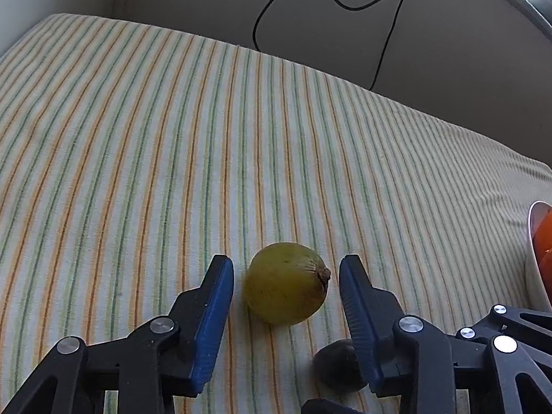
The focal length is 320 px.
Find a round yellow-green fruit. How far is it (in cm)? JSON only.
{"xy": [285, 281], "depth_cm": 11.5}
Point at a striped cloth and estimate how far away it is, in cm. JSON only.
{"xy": [81, 188], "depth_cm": 12.7}
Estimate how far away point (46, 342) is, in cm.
8.3
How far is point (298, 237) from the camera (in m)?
0.158
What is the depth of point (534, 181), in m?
0.339
